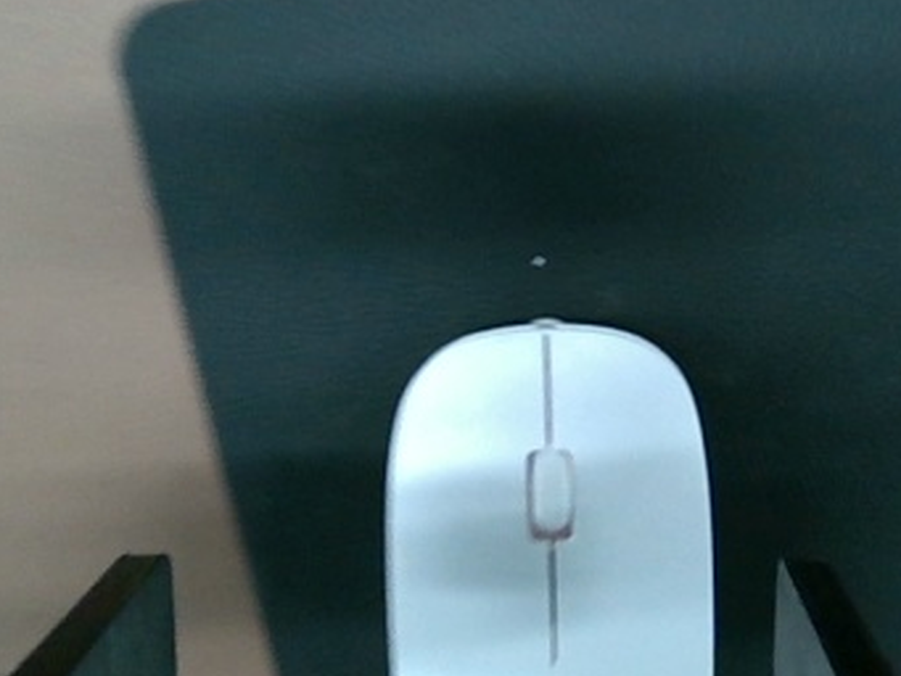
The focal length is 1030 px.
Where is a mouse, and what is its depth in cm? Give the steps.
Location: (548, 473)
Opposite edges: (387, 569), (712, 569)
Span in pixels = 712 - 387 = 325 px
Actual span ≈ 5.8 cm
Depth = focal length · actual span / span in pixels = 1030 · 5.8 / 325 = 18.4 cm
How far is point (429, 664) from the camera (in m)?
0.18
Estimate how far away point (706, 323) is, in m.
0.20
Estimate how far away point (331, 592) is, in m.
0.20
